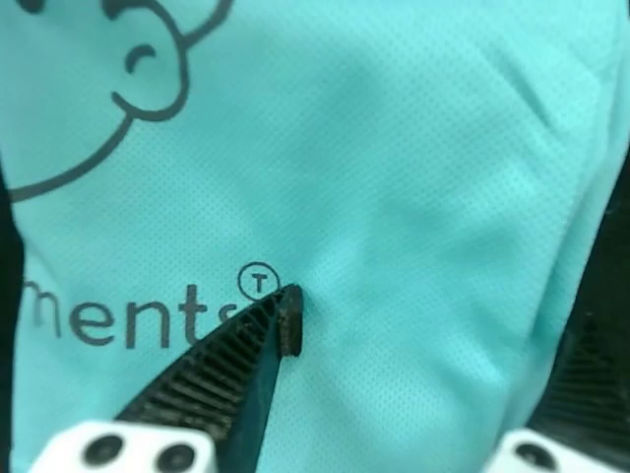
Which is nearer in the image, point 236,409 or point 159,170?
point 236,409

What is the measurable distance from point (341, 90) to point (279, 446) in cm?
11.3

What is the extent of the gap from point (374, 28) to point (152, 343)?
0.383 feet

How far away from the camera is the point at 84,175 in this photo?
0.453 feet

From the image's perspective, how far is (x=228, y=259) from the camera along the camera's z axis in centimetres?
13.8

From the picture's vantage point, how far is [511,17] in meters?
0.11

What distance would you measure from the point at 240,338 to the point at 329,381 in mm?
43

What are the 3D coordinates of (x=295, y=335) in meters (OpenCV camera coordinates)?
(-0.004, 0.030, 0.126)

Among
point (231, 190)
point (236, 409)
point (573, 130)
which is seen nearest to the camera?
point (236, 409)

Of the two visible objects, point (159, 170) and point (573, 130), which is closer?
point (573, 130)

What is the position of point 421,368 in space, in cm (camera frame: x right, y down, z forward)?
(3.3, 4.0, 13.1)

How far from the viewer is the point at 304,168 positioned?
0.417 ft

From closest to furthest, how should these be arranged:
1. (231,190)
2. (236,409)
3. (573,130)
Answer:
1. (236,409)
2. (573,130)
3. (231,190)

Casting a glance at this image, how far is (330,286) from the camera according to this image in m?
0.13

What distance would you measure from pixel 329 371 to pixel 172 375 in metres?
0.06

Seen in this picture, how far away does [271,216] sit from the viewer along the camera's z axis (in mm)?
132

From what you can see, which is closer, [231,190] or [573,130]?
[573,130]

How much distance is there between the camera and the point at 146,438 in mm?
74

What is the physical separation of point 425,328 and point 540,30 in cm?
8.2

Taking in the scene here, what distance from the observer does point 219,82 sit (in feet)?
0.41

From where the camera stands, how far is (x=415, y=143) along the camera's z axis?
11.7 cm

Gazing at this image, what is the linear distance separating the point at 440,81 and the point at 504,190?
0.03 m

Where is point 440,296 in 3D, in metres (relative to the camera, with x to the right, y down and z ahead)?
(0.037, 0.019, 0.127)
